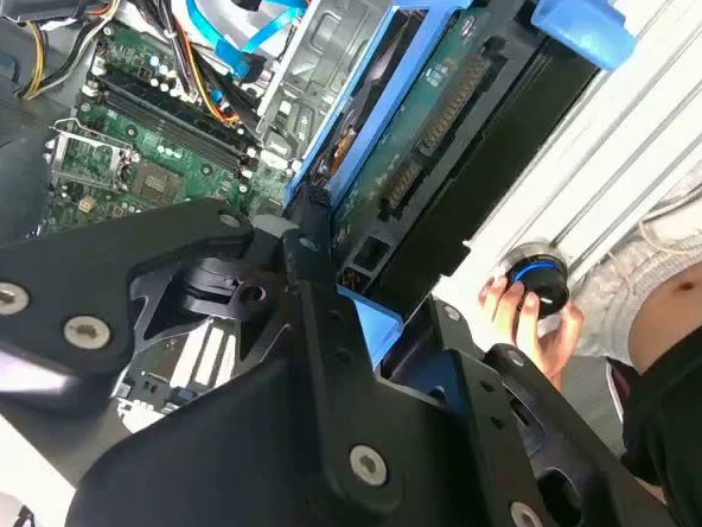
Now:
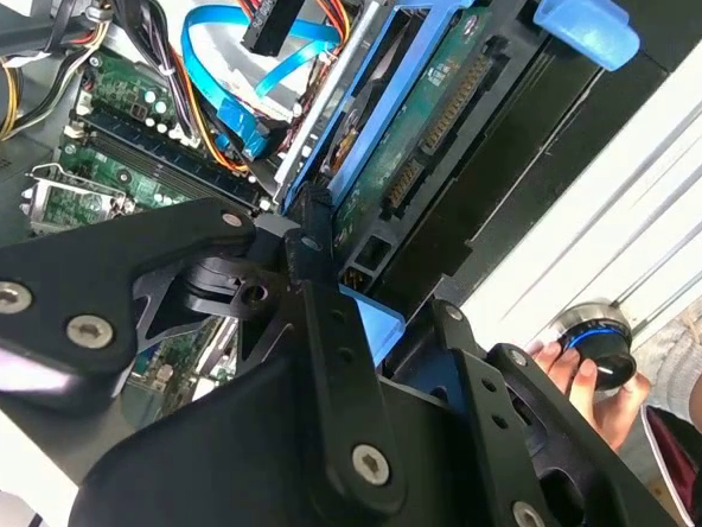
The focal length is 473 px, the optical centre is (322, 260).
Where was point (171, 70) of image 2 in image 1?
[174, 34]
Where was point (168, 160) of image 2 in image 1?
[170, 114]
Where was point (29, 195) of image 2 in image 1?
[51, 145]
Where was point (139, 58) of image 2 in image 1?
[145, 28]
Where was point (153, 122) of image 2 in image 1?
[157, 83]
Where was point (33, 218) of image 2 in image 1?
[54, 167]
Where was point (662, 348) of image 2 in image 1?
[608, 296]
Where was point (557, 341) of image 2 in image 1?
[505, 275]
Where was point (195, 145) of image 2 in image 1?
[192, 101]
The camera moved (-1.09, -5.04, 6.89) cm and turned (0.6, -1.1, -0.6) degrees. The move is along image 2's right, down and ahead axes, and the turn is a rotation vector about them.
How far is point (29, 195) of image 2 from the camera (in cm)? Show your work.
Same point in image 1: (51, 145)
Lens distortion: small
Corrected for the turn = (51, 145) rotated by (-0.6, 1.1, 0.6) degrees = (65, 149)
Parallax in y = 149 - 195 = -46 px
Pixels from centre = 149 - 260 = -111 px
Depth = (focal length · move down - pixels from centre · move ahead) / parallax = (473 · (-5.04) - (-111) · 6.89) / (-46) = (-2383.92 - (-764.79)) / (-46) = -1619.13 / (-46) = 35.2 cm
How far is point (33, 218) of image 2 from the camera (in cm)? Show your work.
Same point in image 1: (54, 167)
Lens distortion: small
Corrected for the turn = (54, 167) rotated by (-0.6, 1.1, 0.6) degrees = (67, 170)
Parallax in y = 170 - 218 = -48 px
Pixels from centre = 170 - 260 = -90 px
Depth = (focal length · move down - pixels from centre · move ahead) / parallax = (473 · (-5.04) - (-90) · 6.89) / (-48) = (-2383.92 - (-620.1)) / (-48) = -1763.82 / (-48) = 36.7 cm
